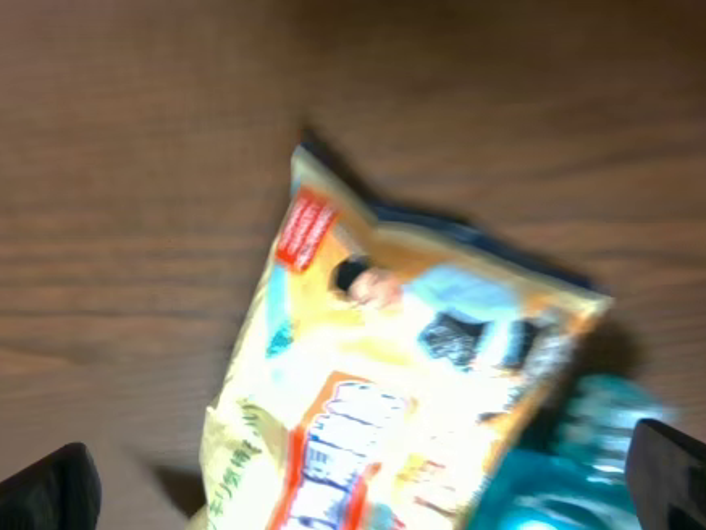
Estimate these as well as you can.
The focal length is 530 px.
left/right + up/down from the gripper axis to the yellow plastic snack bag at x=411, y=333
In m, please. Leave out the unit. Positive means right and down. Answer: 0.022, 0.021
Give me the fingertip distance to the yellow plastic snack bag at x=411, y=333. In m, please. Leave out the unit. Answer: 0.096
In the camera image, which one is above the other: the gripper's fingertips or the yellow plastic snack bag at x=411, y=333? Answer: the yellow plastic snack bag at x=411, y=333
